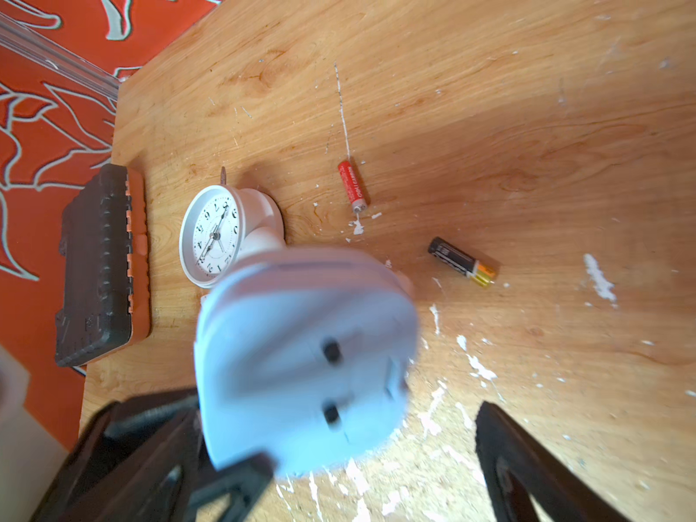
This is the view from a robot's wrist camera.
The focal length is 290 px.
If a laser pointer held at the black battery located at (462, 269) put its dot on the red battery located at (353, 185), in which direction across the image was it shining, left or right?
left

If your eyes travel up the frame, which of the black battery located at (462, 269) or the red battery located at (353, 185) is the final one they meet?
the red battery

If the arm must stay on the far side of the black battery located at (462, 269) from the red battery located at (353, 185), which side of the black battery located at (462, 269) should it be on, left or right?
right

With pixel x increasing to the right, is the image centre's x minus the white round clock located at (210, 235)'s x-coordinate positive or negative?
positive

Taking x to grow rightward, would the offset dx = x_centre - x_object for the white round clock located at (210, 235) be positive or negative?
positive

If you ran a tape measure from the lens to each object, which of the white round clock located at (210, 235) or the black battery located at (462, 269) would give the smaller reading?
the black battery

